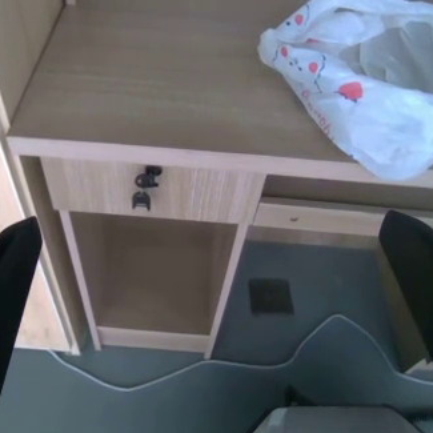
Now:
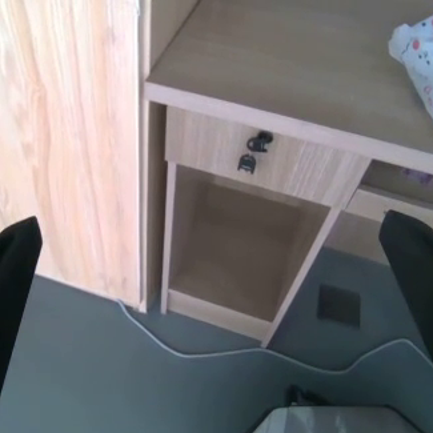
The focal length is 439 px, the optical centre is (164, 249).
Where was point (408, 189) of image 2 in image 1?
[308, 193]
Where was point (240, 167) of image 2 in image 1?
[135, 204]
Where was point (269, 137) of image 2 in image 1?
[158, 171]
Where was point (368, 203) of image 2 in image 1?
[273, 214]
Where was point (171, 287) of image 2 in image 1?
[99, 324]
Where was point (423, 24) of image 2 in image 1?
[287, 23]
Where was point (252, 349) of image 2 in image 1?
[197, 364]
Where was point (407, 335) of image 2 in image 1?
[337, 310]
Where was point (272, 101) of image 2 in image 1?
[152, 133]
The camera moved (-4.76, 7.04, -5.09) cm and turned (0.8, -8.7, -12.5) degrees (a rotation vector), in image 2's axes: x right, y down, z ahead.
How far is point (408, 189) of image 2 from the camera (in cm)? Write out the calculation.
Match in image 1: (308, 193)
Lens distortion: small
With the camera's turn undone = (308, 193) rotated by (-0.8, 8.7, 12.5) degrees = (394, 238)
Disparity in y = 238 - 189 = 49 px
Pixels from centre = 238 - 249 = -11 px
Depth = (focal length · move down - pixels from centre · move ahead) / disparity = (439 · 7.04 - (-11) · (-5.09)) / 49 = (3090.56 - 55.99) / 49 = 3034.57 / 49 = 61.9 cm
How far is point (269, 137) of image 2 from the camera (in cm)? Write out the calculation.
Match in image 1: (158, 171)
Lens distortion: small
With the camera's turn undone = (158, 171) rotated by (-0.8, 8.7, 12.5) degrees = (241, 184)
Disparity in y = 184 - 137 = 47 px
Pixels from centre = 184 - 249 = -65 px
Depth = (focal length · move down - pixels from centre · move ahead) / disparity = (439 · 7.04 - (-65) · (-5.09)) / 47 = (3090.56 - 330.85) / 47 = 2759.71 / 47 = 58.7 cm
